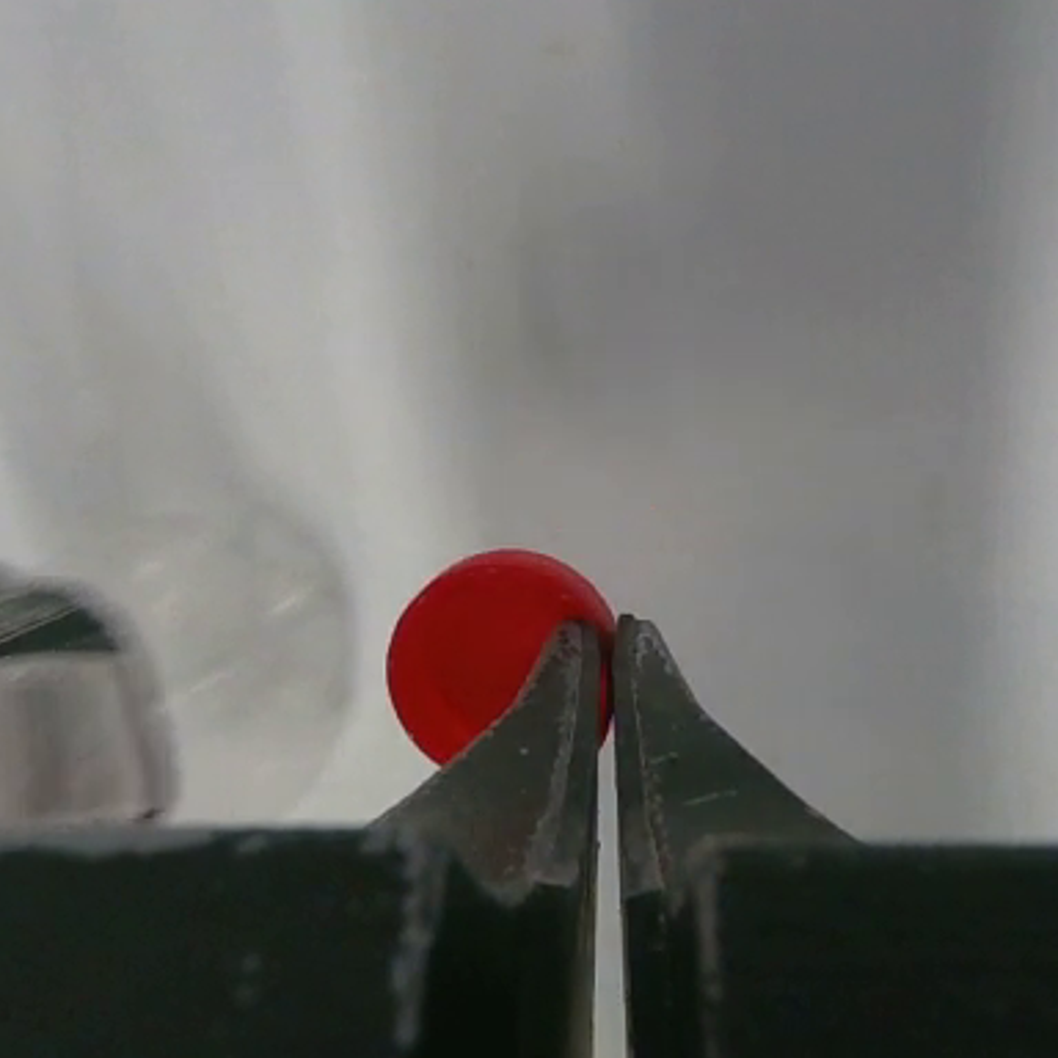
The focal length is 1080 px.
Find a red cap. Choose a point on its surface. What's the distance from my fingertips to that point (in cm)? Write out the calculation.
Where the fingertips would meet: at (609, 638), depth: about 14.9 cm
Red cap: at (469, 640), depth: about 14.3 cm
Ahead = object depth - fingertip depth = 14.3 - 14.9 = -0.6 cm
Right of the fingertips: about -1.8 cm
Down from the fingertips: about 0.0 cm
Total distance = sqrt(ahead^2 + right^2 + down^2) = sqrt((-0.6)^2 + (-1.8)^2 + 0.0^2) = 1.9 cm
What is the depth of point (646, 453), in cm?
17.8
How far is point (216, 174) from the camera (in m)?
0.197
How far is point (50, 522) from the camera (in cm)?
23.8
